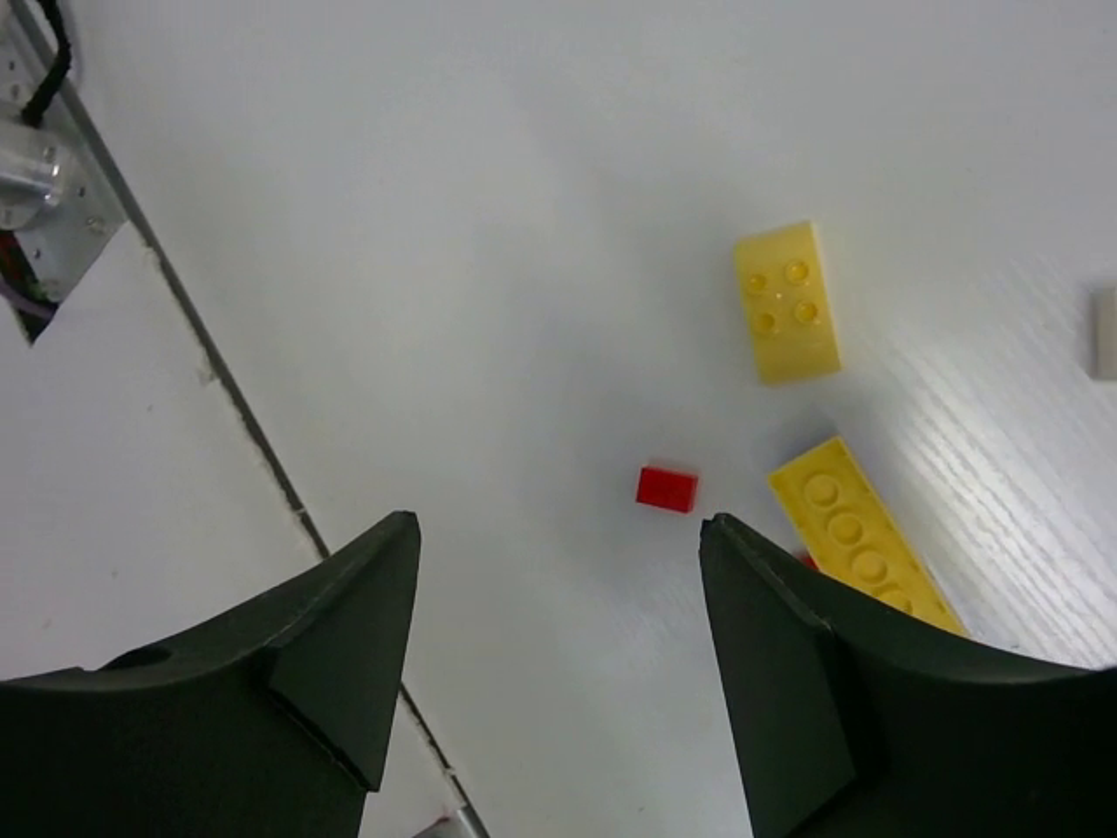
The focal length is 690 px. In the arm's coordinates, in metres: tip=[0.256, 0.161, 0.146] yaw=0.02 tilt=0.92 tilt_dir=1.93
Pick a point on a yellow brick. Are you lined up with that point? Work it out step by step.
Yellow brick: at (789, 322)
Going straight down, the gripper lands at: (713, 473)
Error right in the image ~ 0.035 m
Error up in the image ~ 0.061 m
Image right, in the arm's axes = (cos(yaw), sin(yaw)) = (cos(0.02), sin(0.02)) = (1.000, 0.020)
Image up, in the arm's axes = (-sin(yaw), cos(yaw)) = (-0.020, 1.000)
Move = error right * image right + error up * image up = 0.035 * (1.000, 0.020) + 0.061 * (-0.020, 1.000) = (0.034, 0.062) m
Target = tip + move = (0.256, 0.161) + (0.034, 0.062) = (0.290, 0.223) m
Length of the move = sqrt(0.034**2 + 0.062**2) = 0.071 m
Lined up (within 0.02 m)? 0.071 >= 0.02, so no
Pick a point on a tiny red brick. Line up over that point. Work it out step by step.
Tiny red brick: at (669, 489)
Going straight down, the gripper lands at: (713, 473)
Error right in the image ~ -0.017 m
Error up in the image ~ -0.007 m
Image right, in the arm's axes = (cos(yaw), sin(yaw)) = (cos(0.02), sin(0.02)) = (1.000, 0.020)
Image up, in the arm's axes = (-sin(yaw), cos(yaw)) = (-0.020, 1.000)
Move = error right * image right + error up * image up = -0.017 * (1.000, 0.020) + (-0.007) * (-0.020, 1.000) = (-0.017, -0.007) m
Target = tip + move = (0.256, 0.161) + (-0.017, -0.007) = (0.239, 0.154) m
Length of the move = sqrt((-0.017)**2 + (-0.007)**2) = 0.018 m
Lined up already (within 0.02 m)? 0.018 < 0.02, so yes
